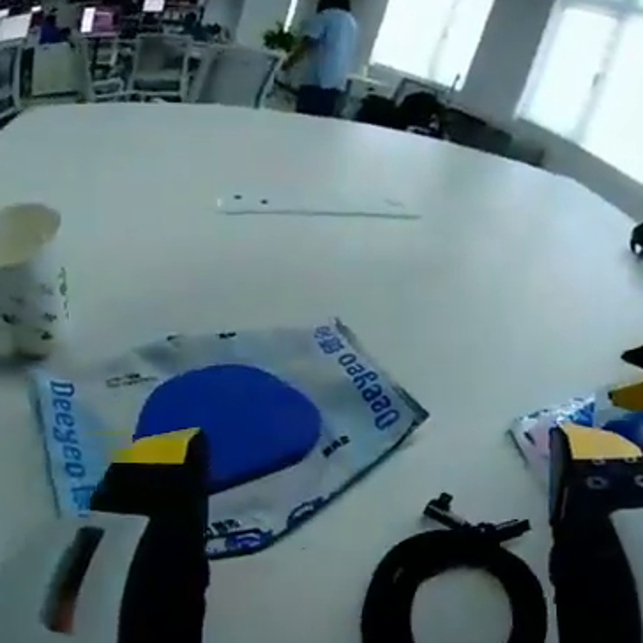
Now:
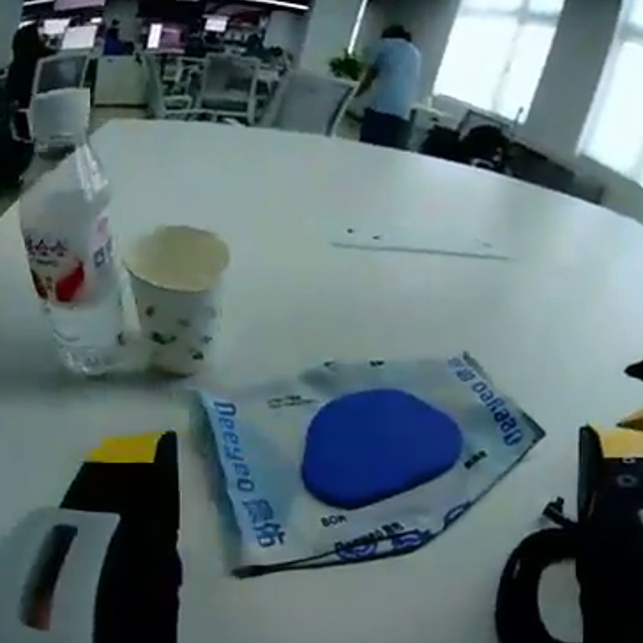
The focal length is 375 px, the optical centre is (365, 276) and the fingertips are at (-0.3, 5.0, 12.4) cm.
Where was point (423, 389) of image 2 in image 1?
[277, 363]
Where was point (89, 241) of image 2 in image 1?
out of view
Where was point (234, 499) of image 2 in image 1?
[59, 484]
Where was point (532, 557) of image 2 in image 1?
[405, 567]
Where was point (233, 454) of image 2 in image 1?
[65, 437]
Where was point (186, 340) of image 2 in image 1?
[29, 319]
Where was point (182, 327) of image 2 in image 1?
[20, 306]
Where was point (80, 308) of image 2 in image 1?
out of view
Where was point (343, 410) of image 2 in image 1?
[182, 389]
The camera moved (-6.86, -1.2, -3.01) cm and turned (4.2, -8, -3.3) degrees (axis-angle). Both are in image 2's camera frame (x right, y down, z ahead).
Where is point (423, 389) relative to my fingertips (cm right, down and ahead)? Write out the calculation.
Match in image 1: (277, 363)
Lens distortion: small
With the camera's turn undone = (277, 363) rotated by (-4.2, 8, 3.3) degrees = (324, 386)
Parallax in x = 324 - 423 = -99 px
Pixels from centre = 324 - 365 = -41 px
Depth = (focal length × move right - pixels from centre × move ahead) / parallax = (375 × (-6.86) - (-41) × (-3.01)) / (-99) = (-2572.5 - 123.41) / (-99) = -2695.91 / (-99) = 27.2 cm
Right of the camera ≈ 4.3 cm
Down from the camera ≈ 8.6 cm
Offset = (right, down, depth) - fingertips = (4.3, 8.6, 27.2) - (-0.3, 5.0, 12.4) = (4.6, 3.6, 14.8) cm
Would closing now pinch that exact spot? no
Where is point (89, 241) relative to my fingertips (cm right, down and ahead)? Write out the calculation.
Match in image 1: out of view, so can't triangulate
Depth by eye ≈ 15.8 cm
Right of the camera ≈ -14.7 cm
Down from the camera ≈ -1.9 cm
Offset = (right, down, depth) - fingertips = (-14.7, -1.9, 15.8) - (-0.3, 5.0, 12.4) = (-14.4, -6.9, 3.4) cm
Would closing now pinch that exact spot? no
